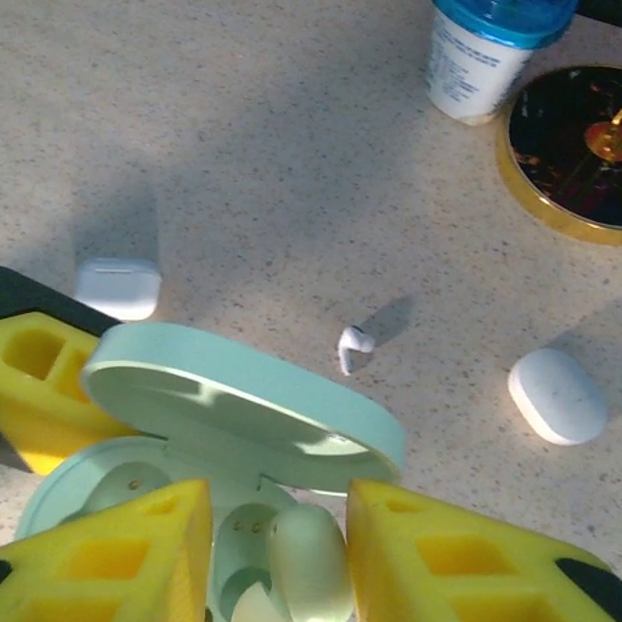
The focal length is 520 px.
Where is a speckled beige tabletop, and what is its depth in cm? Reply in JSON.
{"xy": [240, 148], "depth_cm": 42.0}
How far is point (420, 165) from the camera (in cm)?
40.5
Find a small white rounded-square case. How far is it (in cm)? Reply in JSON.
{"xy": [117, 287], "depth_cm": 35.5}
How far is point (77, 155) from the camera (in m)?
0.43
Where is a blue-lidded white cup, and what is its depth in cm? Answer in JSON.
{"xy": [488, 35], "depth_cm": 33.2}
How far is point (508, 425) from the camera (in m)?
0.33
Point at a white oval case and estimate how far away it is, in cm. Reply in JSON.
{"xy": [557, 394], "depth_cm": 30.6}
